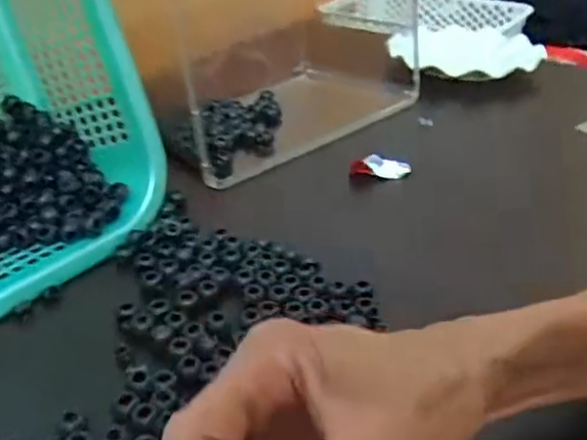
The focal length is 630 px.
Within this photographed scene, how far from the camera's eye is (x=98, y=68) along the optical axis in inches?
18.01

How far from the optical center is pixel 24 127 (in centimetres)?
47.7

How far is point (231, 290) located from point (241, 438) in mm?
204

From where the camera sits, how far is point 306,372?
217mm

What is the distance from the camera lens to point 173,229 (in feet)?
1.47

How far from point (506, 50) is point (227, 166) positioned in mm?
469

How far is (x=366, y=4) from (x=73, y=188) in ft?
2.66

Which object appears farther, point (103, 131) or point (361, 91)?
point (361, 91)

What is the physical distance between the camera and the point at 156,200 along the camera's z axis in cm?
46.2

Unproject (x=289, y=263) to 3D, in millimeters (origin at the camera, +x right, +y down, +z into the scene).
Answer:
(-3, 30, 428)

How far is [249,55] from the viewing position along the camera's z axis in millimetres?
695

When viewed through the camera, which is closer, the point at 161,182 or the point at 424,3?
the point at 161,182

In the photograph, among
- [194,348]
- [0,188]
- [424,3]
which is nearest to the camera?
[194,348]

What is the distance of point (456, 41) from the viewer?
0.88 metres

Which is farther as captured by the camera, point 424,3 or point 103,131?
point 424,3

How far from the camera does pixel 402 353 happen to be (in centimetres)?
22.5

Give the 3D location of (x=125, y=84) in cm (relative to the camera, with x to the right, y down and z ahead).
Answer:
(-12.4, -10.0, 45.8)

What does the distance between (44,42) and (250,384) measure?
368mm

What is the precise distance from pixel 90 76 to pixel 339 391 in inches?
13.59

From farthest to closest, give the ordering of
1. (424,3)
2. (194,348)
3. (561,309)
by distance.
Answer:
(424,3), (194,348), (561,309)

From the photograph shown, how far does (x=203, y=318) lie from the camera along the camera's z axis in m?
0.38

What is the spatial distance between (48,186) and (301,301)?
8.55 inches

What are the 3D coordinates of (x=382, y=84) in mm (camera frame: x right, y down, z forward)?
(103, -158, 732)
